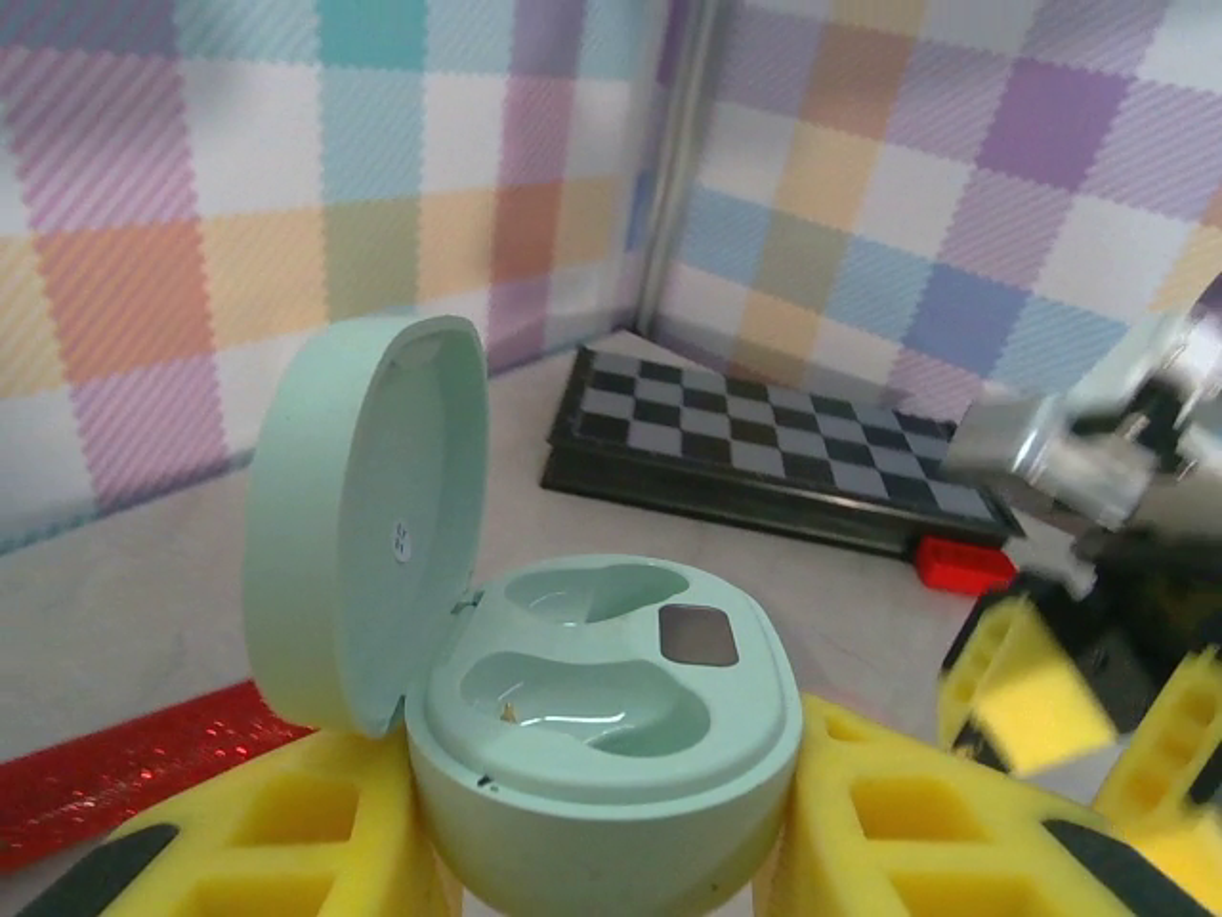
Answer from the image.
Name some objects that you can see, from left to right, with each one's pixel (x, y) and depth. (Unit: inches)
red glittery strip: [63, 795], 11.0 in
black checkered chessboard: [699, 421], 24.0 in

